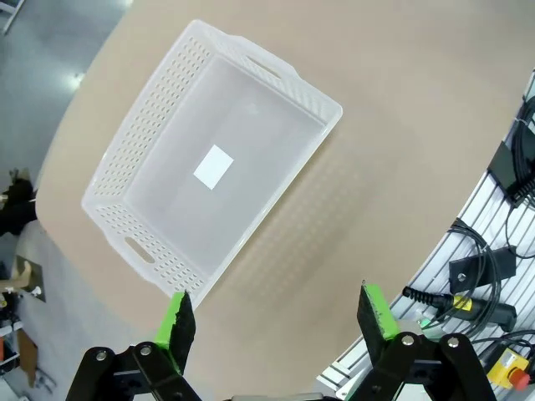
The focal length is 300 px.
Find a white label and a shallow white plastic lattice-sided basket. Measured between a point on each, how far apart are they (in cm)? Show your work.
White label: pixel (216, 162), depth ≈ 39.2 cm
Shallow white plastic lattice-sided basket: pixel (226, 123), depth ≈ 38.5 cm
Gap across the image ≈ 5.3 cm
Depth gap = 39.2 - 38.5 = 0.7 cm
Straight-line distance = sqrt(gap across the image^2 + depth gap^2) = sqrt(5.3^2 + 0.7^2) = 5.3 cm
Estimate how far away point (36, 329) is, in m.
1.597
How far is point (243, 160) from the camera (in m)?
0.385
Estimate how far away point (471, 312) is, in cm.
43.7
